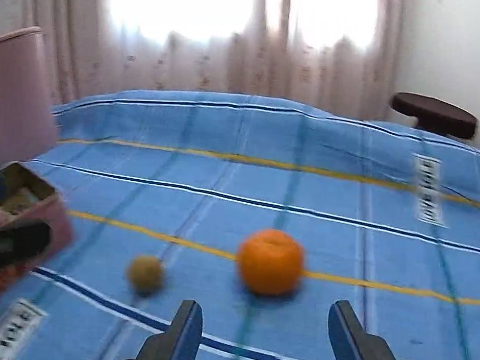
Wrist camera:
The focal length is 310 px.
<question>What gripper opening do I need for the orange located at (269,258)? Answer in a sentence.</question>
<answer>To grasp the orange located at (269,258), the gripper must open about 4.5cm.</answer>
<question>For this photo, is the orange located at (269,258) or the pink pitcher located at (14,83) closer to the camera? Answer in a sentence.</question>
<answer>The nearer to the camera, of the orange located at (269,258) and the pink pitcher located at (14,83), is the orange.</answer>
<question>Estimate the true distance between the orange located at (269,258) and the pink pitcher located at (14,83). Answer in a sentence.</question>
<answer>The 3D distance between the orange located at (269,258) and the pink pitcher located at (14,83) comes to 47.1cm.</answer>
